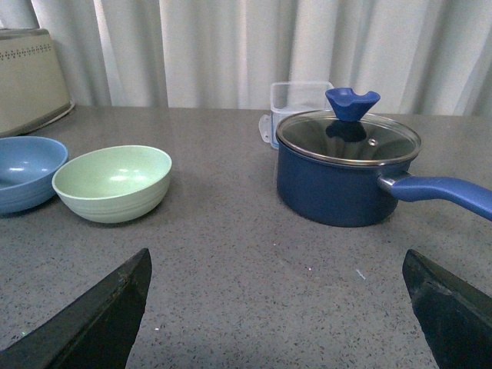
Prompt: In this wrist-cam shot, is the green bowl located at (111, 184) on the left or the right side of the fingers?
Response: left

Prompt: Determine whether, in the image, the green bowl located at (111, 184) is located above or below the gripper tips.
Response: above

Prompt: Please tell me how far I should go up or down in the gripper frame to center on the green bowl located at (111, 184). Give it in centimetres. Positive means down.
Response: 13.8

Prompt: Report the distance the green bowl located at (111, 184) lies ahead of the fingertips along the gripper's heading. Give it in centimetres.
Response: 29.1

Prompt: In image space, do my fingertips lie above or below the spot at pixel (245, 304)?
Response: above

